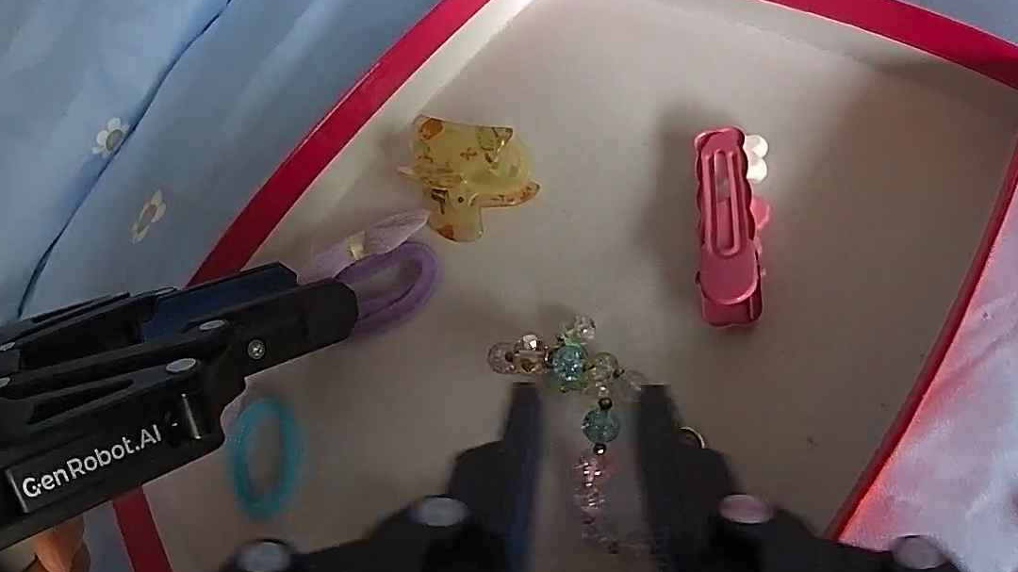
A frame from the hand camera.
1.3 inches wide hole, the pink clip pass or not yes
